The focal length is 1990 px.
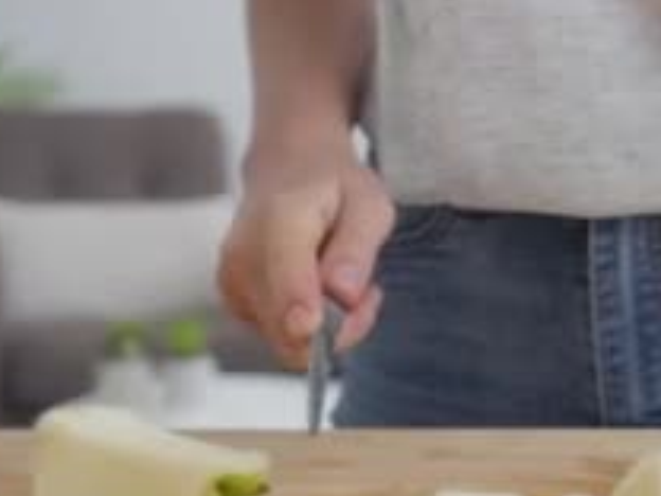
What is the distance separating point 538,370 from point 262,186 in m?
0.18

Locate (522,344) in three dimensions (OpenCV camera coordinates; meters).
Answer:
(0.10, 0.05, 1.06)

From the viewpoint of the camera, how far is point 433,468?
3.21 feet

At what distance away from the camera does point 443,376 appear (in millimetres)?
1102

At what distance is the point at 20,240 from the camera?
15.0ft

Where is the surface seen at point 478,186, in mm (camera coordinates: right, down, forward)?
(77, -33, 1041)

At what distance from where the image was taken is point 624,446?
3.27 feet

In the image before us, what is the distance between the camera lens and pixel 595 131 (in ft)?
3.32

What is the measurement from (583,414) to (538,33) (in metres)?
0.21

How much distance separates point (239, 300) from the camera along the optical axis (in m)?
1.02

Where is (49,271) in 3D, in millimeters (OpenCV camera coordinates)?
(-625, 56, 4556)

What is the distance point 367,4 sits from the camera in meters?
1.22

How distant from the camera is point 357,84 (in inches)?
47.0

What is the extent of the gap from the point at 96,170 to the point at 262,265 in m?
3.93

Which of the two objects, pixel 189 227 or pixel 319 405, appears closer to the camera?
pixel 319 405

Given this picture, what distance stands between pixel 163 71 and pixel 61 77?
255 mm

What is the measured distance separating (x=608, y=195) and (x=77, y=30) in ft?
13.9

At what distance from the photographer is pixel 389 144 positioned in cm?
110

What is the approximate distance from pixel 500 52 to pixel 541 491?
0.79ft

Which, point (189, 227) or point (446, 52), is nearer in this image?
point (446, 52)
